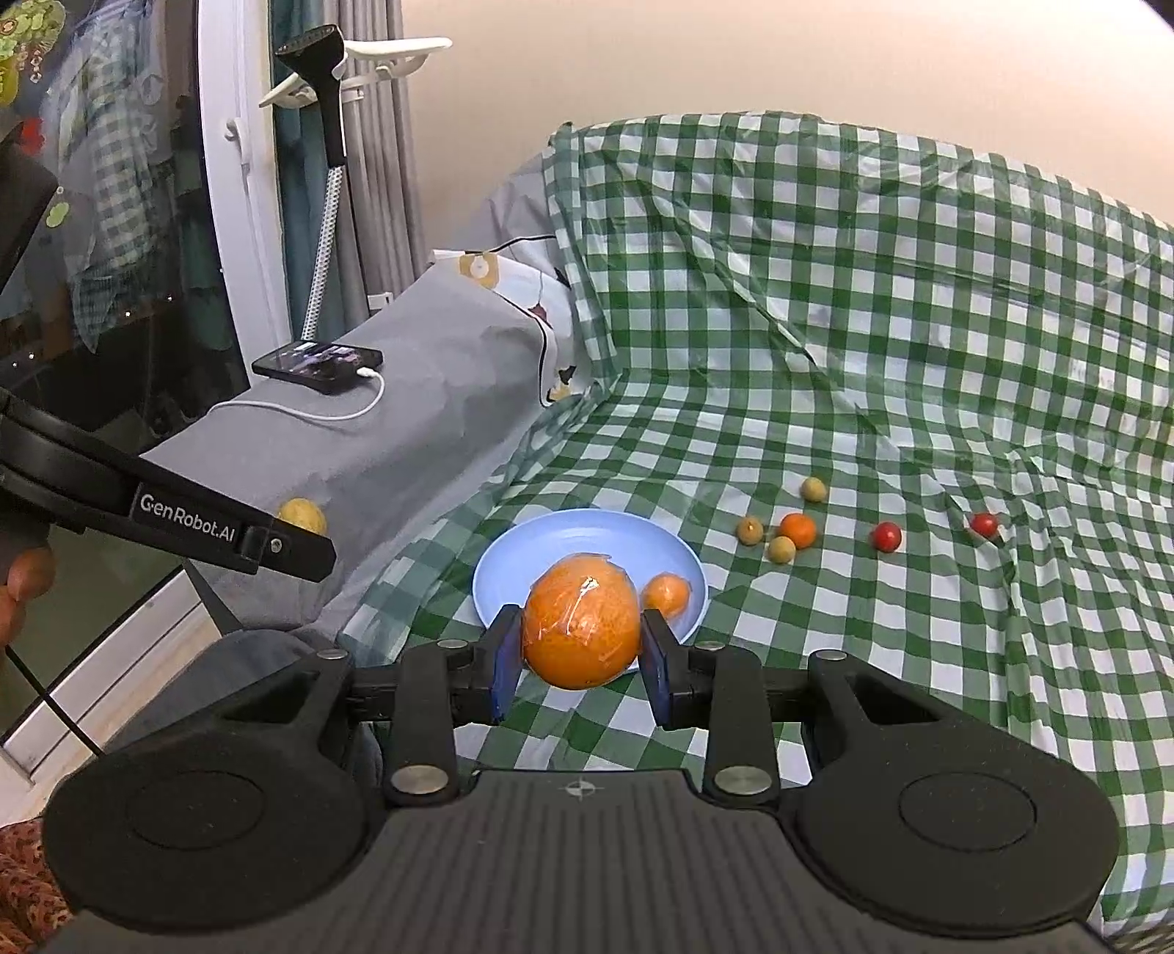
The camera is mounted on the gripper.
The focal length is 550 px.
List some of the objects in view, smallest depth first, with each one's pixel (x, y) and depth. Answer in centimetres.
1. black phone holder: [323, 805]; 4.8 cm
2. orange fruit: [580, 628]; 12.8 cm
3. small yellow-brown fruit: [303, 513]; 20.4 cm
4. orange fruit: [669, 594]; 43.6 cm
5. blue plate: [505, 574]; 48.3 cm
6. black smartphone: [324, 368]; 49.1 cm
7. red tomato: [985, 524]; 49.3 cm
8. red tomato: [886, 538]; 49.7 cm
9. small yellow-brown fruit: [782, 550]; 50.4 cm
10. orange fruit: [800, 529]; 51.7 cm
11. small yellow-brown fruit: [749, 530]; 53.3 cm
12. small yellow-brown fruit: [813, 489]; 57.2 cm
13. white plastic hanger: [393, 59]; 63.2 cm
14. gray curtain: [379, 248]; 95.0 cm

